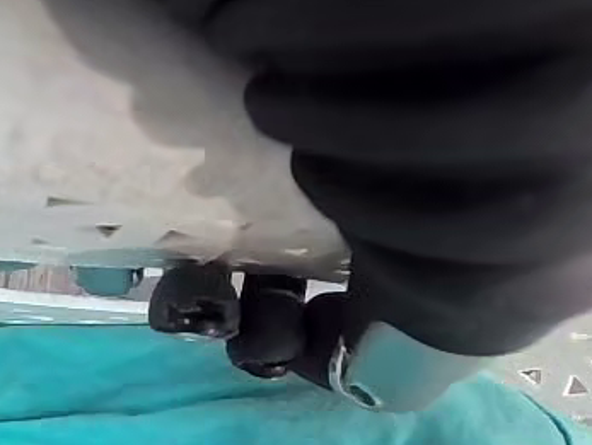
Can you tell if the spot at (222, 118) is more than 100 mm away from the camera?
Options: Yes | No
No
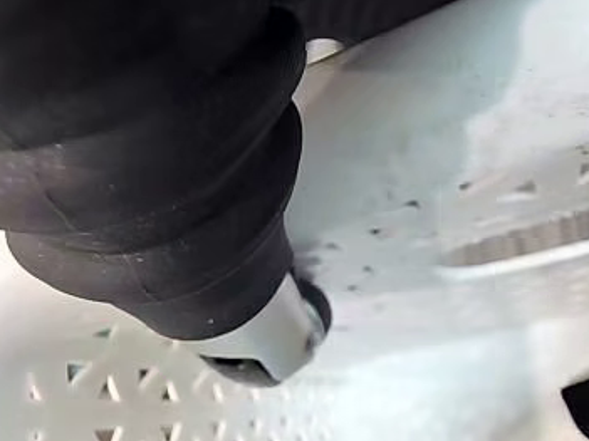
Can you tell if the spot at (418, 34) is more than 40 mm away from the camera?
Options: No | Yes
Yes
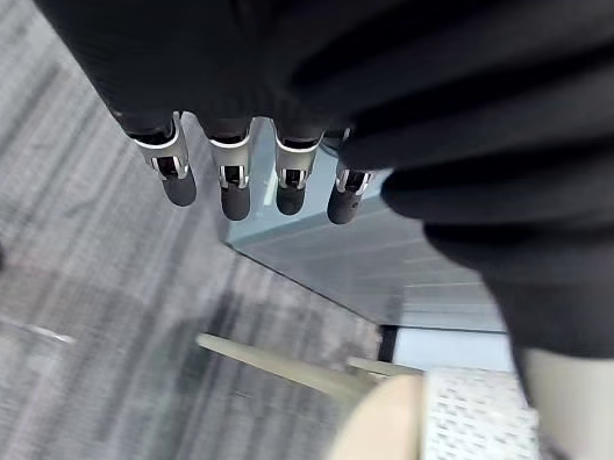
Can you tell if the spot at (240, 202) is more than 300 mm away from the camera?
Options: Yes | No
No
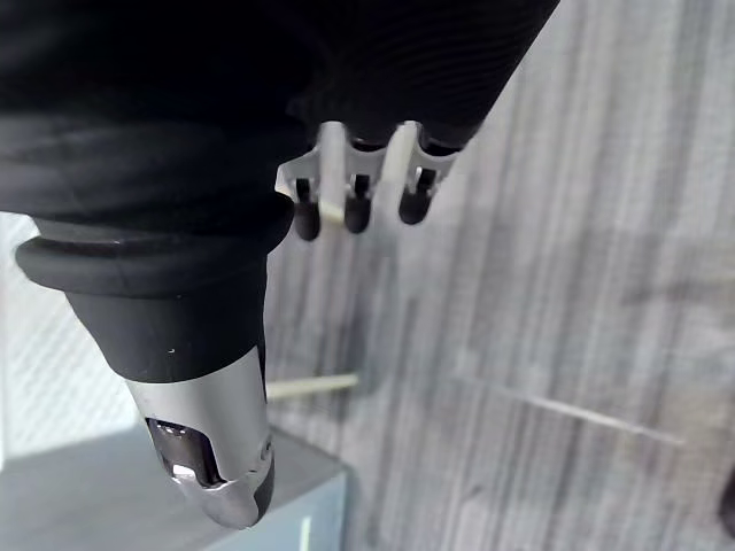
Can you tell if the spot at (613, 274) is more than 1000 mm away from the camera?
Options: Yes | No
No
